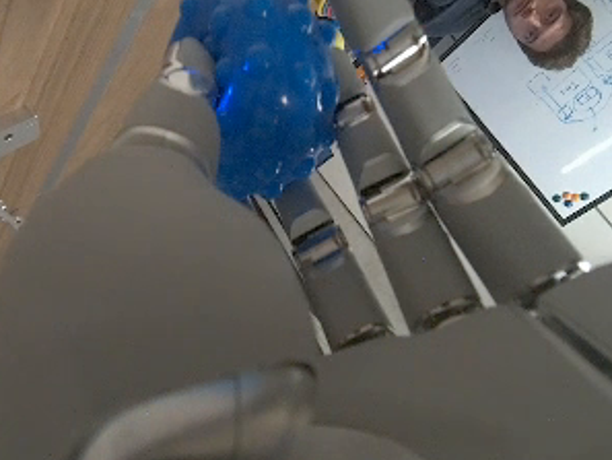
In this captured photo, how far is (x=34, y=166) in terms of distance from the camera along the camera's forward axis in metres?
0.40

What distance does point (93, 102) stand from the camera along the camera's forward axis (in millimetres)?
389

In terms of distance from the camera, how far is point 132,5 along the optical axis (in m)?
0.33

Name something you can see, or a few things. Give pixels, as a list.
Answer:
- stress ball (260,83)

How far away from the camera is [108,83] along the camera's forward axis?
1.270 feet

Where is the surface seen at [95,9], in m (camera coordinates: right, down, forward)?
(-0.148, -0.143, 0.303)

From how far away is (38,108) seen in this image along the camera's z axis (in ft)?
1.11

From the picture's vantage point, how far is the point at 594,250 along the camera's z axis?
2.19 m

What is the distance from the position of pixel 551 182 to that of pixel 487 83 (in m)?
0.44

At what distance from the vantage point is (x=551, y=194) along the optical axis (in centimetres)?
194.3

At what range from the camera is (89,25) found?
310mm

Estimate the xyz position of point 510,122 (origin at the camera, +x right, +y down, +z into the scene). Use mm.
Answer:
(789, -390, 1906)
